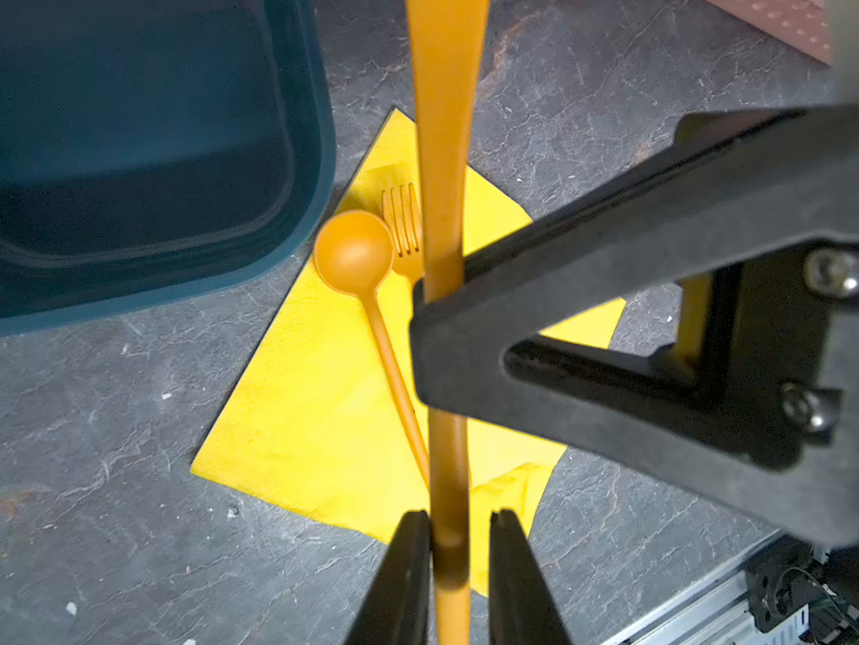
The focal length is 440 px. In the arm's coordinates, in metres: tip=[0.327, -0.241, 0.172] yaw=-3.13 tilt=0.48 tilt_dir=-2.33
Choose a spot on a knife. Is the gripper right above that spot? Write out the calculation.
Knife: pixel (443, 109)
Where the gripper would land: (455, 540)
Error right in the image ≈ -0.009 m
Error up in the image ≈ 0.078 m
Image right, in the arm's axes = (cos(yaw), sin(yaw)) = (cos(-3.13), sin(-3.13)) = (-1.000, -0.012)
Image up, in the arm's axes = (-sin(yaw), cos(yaw)) = (0.012, -1.000)
Move = error right · image right + error up · image up = -0.009 · (-1.000, -0.012) + 0.078 · (0.012, -1.000) = (0.010, -0.078) m
New position = tip + move = (0.327, -0.241) + (0.010, -0.078) = (0.337, -0.319) m
Distance to move = √(0.010² + (-0.078)²) = 0.079 m
Lined up (within 0.02 m)? 0.079 ≥ 0.02, so no
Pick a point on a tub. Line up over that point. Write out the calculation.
Tub: pixel (322, 109)
Where the gripper would land: (455, 540)
Error right in the image ≈ -0.018 m
Error up in the image ≈ 0.102 m
Image right, in the arm's axes = (cos(yaw), sin(yaw)) = (cos(-3.13), sin(-3.13)) = (-1.000, -0.012)
Image up, in the arm's axes = (-sin(yaw), cos(yaw)) = (0.012, -1.000)
Move = error right · image right + error up · image up = -0.018 · (-1.000, -0.012) + 0.102 · (0.012, -1.000) = (0.019, -0.102) m
New position = tip + move = (0.327, -0.241) + (0.019, -0.102) = (0.346, -0.343) m
Distance to move = √(0.019² + (-0.102)²) = 0.104 m
Lined up already (within 0.02 m)? 0.104 ≥ 0.02, so no
